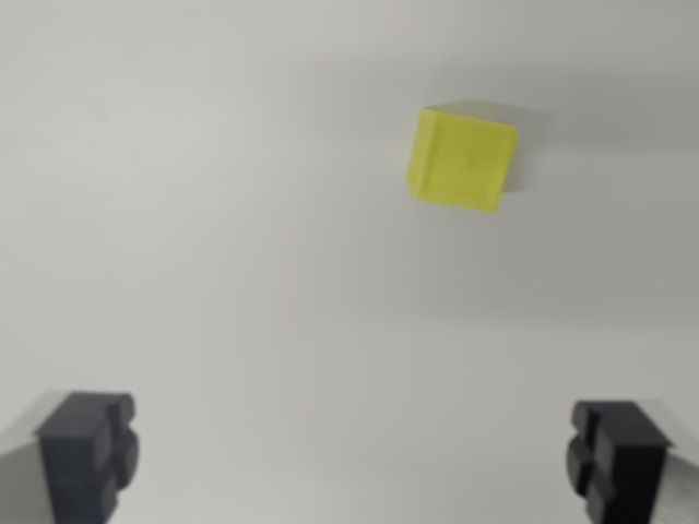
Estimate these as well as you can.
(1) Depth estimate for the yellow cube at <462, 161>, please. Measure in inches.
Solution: Roughly 13.7 inches from the viewpoint.
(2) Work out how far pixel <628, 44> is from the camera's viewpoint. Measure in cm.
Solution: About 37.9 centimeters.
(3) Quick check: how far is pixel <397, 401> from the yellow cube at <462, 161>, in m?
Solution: 0.213 meters or so.
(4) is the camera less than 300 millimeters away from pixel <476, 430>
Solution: No
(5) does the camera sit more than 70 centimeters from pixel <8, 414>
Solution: No
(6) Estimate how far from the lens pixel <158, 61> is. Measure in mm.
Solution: The camera is 374 millimeters from pixel <158, 61>.
